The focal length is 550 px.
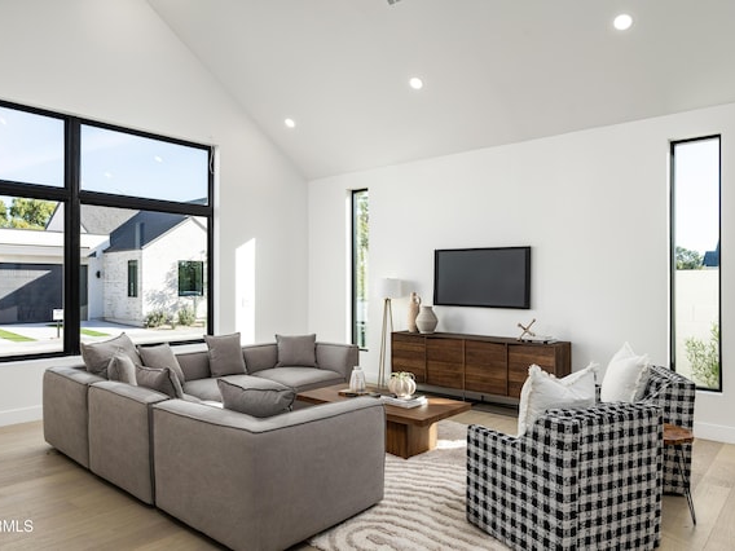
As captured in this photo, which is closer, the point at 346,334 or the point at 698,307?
the point at 698,307

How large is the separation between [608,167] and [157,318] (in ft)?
17.3

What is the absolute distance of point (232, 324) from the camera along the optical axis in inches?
280

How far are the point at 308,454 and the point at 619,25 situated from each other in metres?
4.07

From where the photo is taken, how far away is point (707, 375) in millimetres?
4938

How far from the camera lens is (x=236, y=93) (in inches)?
279

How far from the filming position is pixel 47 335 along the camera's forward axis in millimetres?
5562

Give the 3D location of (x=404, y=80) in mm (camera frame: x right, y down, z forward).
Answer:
(388, -2064, 5787)

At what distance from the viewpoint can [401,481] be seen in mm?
3629

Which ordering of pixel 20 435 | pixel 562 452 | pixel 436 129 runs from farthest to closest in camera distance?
pixel 436 129
pixel 20 435
pixel 562 452

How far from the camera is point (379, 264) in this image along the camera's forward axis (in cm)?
729

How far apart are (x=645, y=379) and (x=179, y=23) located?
608 centimetres

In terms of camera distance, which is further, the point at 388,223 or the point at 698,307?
the point at 388,223

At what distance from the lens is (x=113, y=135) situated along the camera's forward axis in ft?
20.0

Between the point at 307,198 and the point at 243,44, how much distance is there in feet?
8.20

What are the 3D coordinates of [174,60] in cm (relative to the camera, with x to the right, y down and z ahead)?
(-232, -258, 648)

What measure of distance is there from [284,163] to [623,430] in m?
6.21

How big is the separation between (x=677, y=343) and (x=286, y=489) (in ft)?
13.5

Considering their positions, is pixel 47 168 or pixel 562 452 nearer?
pixel 562 452

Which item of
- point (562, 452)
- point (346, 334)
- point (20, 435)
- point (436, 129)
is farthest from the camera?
point (346, 334)

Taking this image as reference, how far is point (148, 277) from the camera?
255 inches

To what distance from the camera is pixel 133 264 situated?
6344mm

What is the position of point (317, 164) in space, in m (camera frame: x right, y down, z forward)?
(-0.71, -1.57, 7.74)
